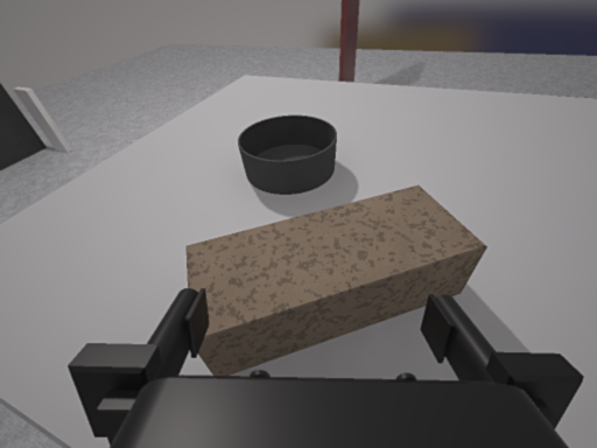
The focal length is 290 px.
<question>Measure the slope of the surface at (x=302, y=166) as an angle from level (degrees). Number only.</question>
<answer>89</answer>
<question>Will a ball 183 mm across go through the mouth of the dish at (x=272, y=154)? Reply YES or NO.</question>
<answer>NO</answer>
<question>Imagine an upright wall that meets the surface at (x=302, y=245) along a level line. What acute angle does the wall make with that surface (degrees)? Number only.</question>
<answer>90</answer>
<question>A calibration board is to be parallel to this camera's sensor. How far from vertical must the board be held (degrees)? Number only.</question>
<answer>43</answer>
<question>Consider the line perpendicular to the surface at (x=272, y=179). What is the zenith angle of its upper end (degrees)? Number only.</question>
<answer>87</answer>
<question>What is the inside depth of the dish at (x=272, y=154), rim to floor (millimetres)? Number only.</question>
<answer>35</answer>
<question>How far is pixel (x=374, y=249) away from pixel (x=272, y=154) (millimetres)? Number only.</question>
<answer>208</answer>
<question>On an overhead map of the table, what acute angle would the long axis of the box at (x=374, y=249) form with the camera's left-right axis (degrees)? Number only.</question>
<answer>18</answer>
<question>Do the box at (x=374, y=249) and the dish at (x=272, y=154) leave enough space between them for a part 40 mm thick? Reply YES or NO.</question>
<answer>YES</answer>
